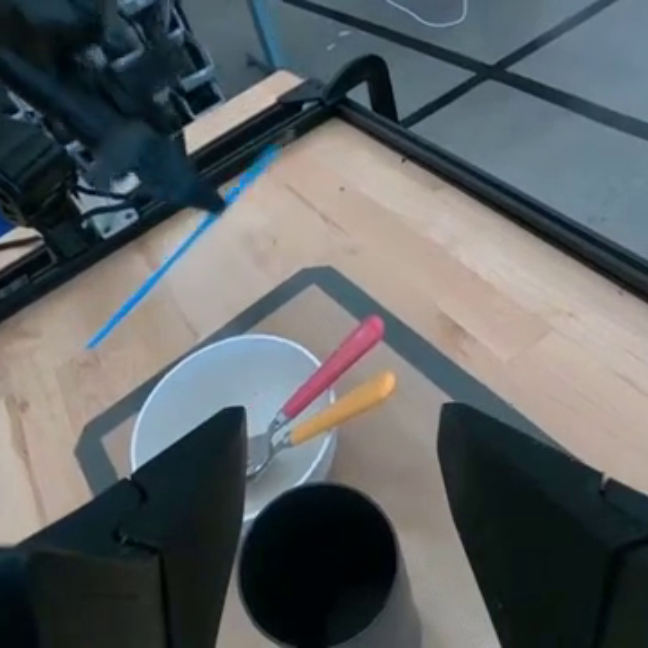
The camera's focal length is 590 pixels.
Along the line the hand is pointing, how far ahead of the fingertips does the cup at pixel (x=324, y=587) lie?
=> 17 cm
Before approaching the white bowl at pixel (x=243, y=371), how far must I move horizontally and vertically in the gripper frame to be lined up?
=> Left: 4 cm; down: 14 cm
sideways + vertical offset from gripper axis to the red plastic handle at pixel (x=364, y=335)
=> Right: 4 cm; down: 8 cm
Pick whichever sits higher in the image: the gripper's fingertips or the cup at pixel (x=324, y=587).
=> The gripper's fingertips
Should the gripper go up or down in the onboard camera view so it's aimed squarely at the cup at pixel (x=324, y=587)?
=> Down
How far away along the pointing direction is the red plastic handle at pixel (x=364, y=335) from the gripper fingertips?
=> 25 cm
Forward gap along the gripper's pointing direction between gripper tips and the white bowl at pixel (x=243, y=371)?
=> 32 cm
